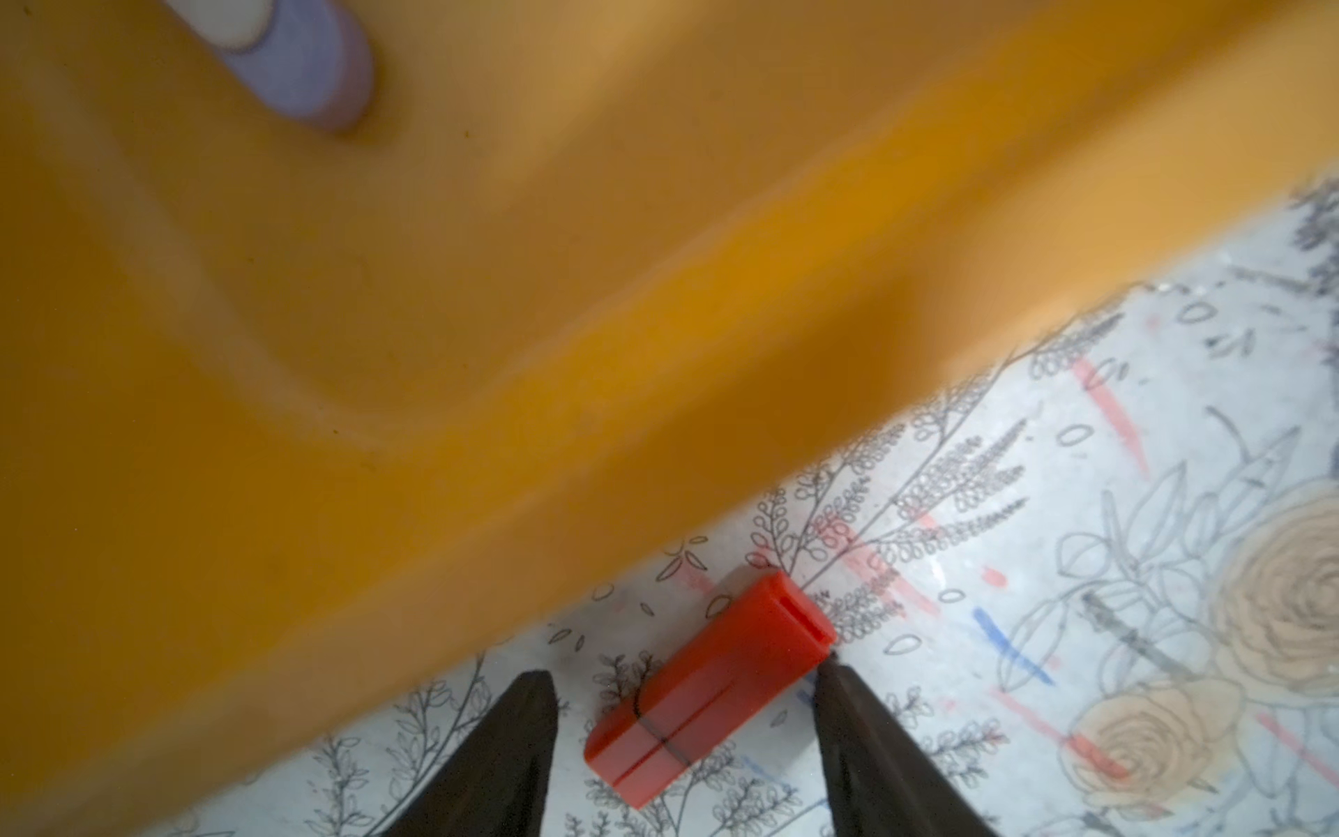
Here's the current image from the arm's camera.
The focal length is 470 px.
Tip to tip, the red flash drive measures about 55 mm.
